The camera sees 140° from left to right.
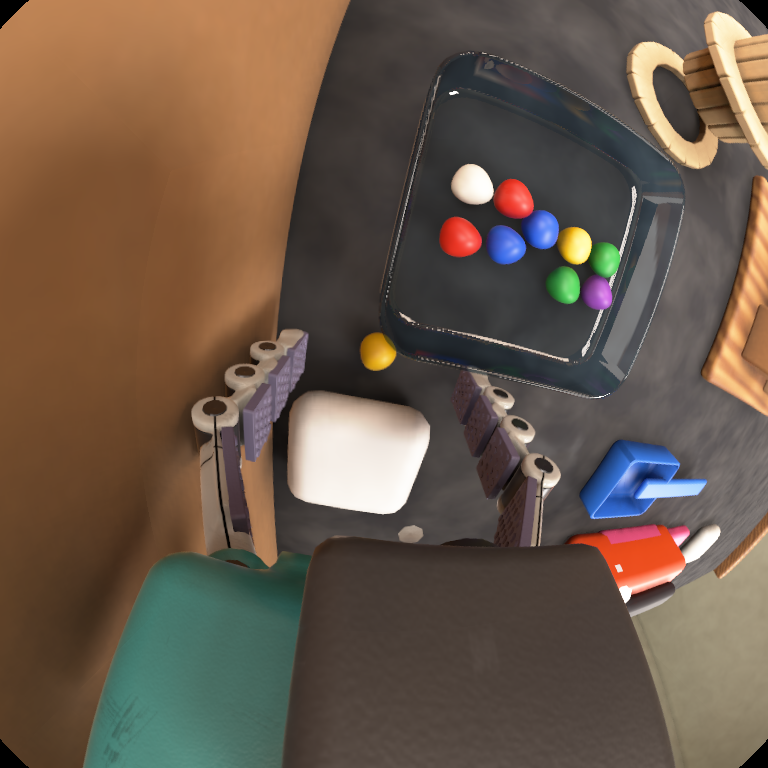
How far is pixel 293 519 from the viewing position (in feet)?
0.885

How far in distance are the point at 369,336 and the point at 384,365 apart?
1.8 centimetres

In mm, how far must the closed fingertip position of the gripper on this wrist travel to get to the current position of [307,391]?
73

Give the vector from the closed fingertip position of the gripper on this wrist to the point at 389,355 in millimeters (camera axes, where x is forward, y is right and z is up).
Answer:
(22, 4, 14)

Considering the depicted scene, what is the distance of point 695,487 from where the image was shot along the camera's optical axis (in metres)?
0.232

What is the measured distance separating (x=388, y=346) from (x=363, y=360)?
0.053 ft

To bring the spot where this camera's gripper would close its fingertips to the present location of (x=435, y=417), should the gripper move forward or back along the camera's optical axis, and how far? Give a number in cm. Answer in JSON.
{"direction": "forward", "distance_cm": 6.3}

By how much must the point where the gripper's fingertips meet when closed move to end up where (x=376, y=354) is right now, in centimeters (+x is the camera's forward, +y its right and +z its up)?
(2.0, -0.3, 1.4)

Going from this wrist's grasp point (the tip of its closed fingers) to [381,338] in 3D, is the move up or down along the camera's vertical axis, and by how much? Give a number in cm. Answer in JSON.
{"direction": "up", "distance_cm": 2.3}

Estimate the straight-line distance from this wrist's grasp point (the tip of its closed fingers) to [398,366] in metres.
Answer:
0.047

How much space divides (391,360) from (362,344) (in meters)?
0.019

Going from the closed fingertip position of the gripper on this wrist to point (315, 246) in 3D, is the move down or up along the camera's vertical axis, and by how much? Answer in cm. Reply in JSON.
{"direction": "up", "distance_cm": 7.4}

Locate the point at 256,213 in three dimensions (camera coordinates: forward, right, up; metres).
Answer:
(0.102, -0.049, 0.066)

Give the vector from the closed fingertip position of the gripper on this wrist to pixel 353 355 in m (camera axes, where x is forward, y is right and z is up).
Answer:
(0.041, -0.018, 0.015)

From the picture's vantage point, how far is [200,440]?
82 millimetres

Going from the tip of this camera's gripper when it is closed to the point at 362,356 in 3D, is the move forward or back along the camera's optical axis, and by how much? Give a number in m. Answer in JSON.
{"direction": "forward", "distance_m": 0.026}

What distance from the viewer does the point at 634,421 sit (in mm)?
219

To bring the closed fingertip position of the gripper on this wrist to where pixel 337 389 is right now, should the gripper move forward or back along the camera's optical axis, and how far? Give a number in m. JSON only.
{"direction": "forward", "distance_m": 0.053}

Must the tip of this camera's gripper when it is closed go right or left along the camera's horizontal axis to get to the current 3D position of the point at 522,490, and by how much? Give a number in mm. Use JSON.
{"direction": "right", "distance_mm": 44}

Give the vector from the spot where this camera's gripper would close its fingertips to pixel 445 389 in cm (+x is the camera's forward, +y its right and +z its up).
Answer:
(5.3, 4.1, -0.5)
